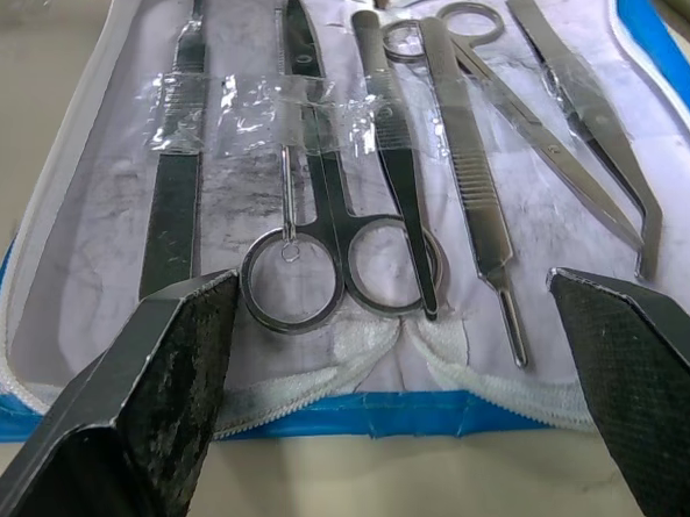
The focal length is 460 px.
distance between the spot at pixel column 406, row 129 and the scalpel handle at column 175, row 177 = 6.0 centimetres
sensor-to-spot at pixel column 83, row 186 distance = 10.8 centimetres
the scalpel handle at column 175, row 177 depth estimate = 11.2 centimetres
